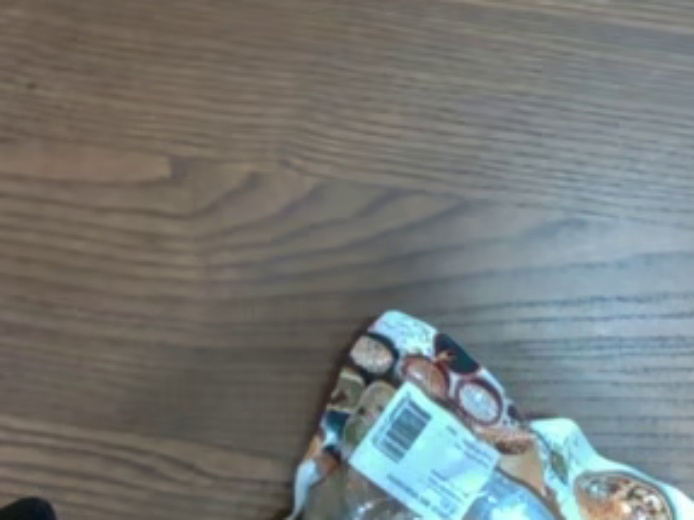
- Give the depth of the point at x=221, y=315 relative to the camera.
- About 36.0 centimeters.
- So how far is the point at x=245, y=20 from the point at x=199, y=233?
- About 10.0 centimeters.
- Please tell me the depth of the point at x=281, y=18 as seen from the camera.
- About 37.0 centimeters.
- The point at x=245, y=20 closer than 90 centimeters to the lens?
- Yep.
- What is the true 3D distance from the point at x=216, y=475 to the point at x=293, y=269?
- About 9.6 centimeters.
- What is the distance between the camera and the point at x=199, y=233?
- About 36.5 centimeters.
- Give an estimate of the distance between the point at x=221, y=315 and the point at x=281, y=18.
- About 13.8 centimeters.
